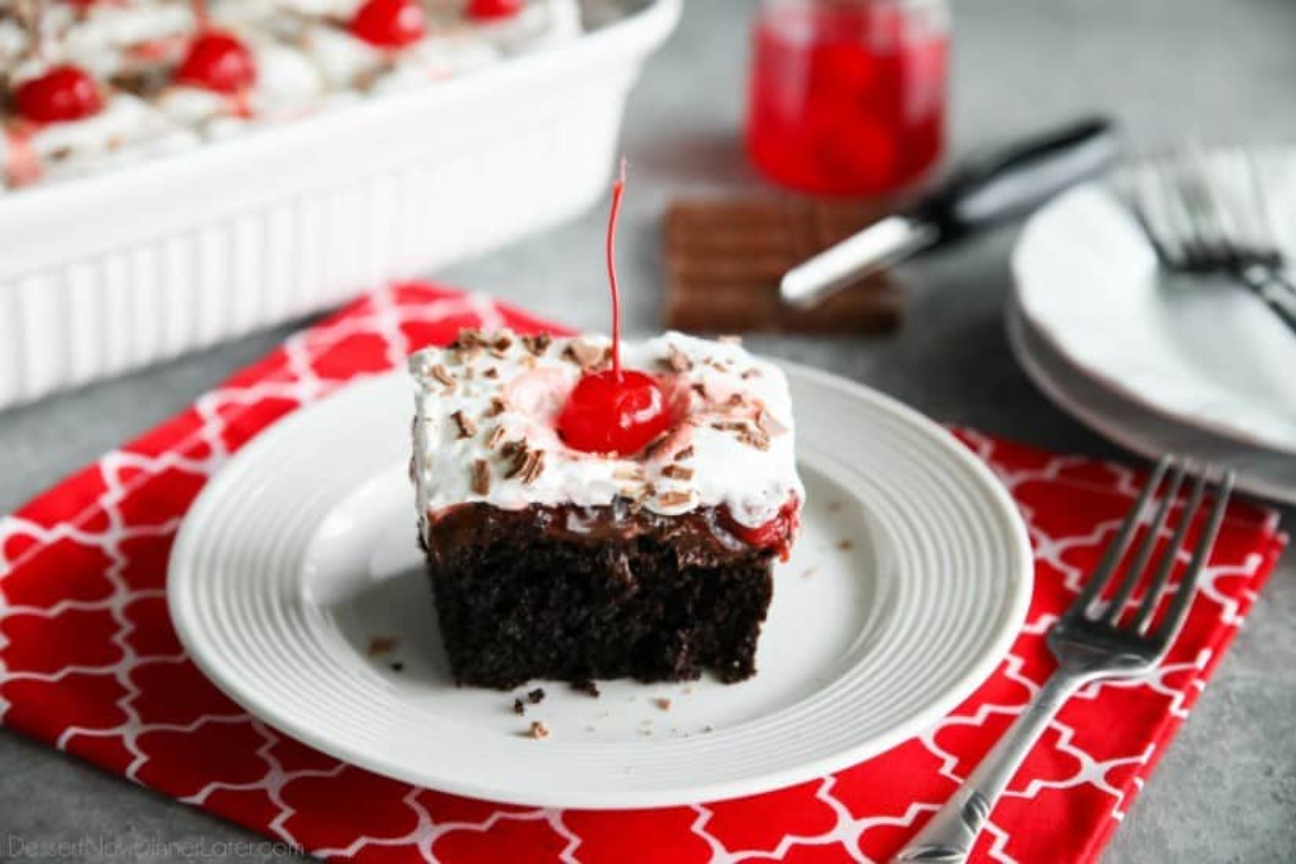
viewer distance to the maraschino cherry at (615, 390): 52cm
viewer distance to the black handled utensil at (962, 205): 73cm
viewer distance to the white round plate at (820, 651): 54cm
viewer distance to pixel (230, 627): 52cm
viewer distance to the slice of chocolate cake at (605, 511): 51cm
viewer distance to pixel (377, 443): 59cm
